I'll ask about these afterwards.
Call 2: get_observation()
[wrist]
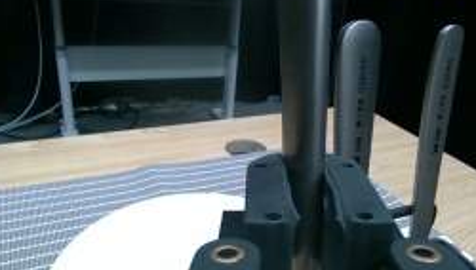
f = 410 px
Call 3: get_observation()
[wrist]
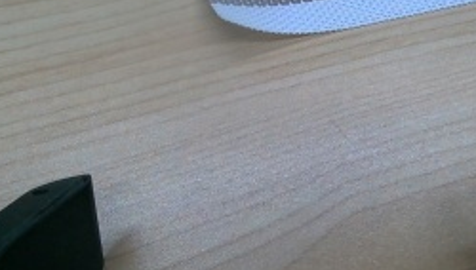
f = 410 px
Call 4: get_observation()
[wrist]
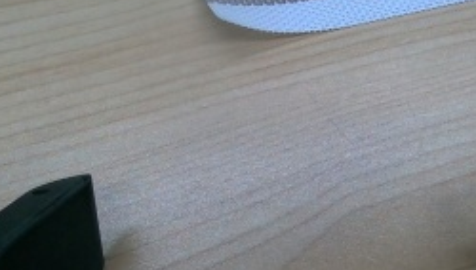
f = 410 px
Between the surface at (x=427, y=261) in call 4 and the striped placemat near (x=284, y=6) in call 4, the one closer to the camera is the surface at (x=427, y=261) in call 4.
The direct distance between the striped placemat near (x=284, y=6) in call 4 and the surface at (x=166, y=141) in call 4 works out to 6 centimeters.
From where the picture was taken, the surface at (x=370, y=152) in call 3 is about 11 centimeters away.
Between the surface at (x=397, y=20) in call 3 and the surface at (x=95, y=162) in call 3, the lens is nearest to the surface at (x=95, y=162) in call 3.
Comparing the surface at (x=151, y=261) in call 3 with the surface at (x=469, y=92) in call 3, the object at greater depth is the surface at (x=469, y=92) in call 3.
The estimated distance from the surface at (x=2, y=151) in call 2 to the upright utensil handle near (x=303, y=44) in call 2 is 43 centimeters.
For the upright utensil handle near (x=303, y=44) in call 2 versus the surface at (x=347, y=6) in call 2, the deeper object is the surface at (x=347, y=6) in call 2.
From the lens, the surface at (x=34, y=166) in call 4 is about 11 centimeters away.
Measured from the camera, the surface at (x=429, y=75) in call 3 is 12 centimeters away.
